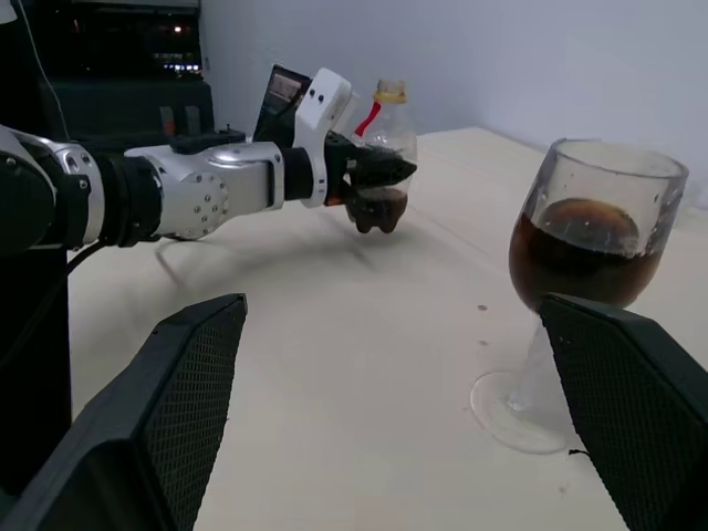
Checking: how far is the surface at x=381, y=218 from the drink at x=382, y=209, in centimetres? 1.0 cm.
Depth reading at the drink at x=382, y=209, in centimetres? 45.2 cm.
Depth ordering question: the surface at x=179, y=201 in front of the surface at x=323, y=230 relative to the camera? Yes.
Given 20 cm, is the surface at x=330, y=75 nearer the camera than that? No.
